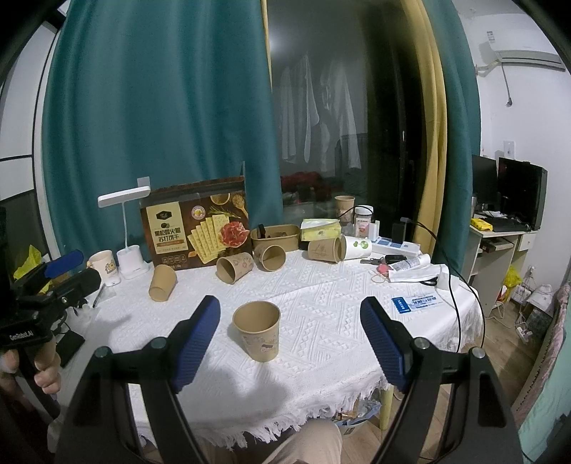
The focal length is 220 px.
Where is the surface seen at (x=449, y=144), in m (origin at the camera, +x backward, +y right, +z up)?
(-0.770, 0.777, 0.456)

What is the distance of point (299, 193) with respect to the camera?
45.68 inches

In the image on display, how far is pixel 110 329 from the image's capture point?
35.1 centimetres

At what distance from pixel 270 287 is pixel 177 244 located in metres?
0.316

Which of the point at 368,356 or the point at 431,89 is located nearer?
the point at 368,356

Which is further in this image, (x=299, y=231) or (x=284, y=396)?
(x=299, y=231)

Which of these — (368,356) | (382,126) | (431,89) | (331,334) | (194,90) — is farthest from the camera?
(382,126)

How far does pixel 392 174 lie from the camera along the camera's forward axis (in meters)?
1.113

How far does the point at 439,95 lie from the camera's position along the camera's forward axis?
26.39 inches

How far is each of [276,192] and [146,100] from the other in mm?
565

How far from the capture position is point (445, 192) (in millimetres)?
876

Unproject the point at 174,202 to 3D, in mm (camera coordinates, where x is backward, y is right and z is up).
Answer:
(-562, -327, 106)

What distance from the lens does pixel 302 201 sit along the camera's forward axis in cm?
117.7

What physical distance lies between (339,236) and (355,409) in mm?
580

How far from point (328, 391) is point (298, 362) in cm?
7.3

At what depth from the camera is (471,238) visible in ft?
2.792

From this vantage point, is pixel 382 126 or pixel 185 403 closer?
pixel 185 403

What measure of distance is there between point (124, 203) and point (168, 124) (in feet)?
1.008

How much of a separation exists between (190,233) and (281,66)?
1.055m

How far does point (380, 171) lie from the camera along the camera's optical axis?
1.192 m

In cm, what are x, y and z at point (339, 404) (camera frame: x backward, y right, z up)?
(-28.4, 8.6, -27.9)

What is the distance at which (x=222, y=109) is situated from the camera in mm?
601

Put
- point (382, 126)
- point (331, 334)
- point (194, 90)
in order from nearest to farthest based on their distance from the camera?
1. point (331, 334)
2. point (194, 90)
3. point (382, 126)
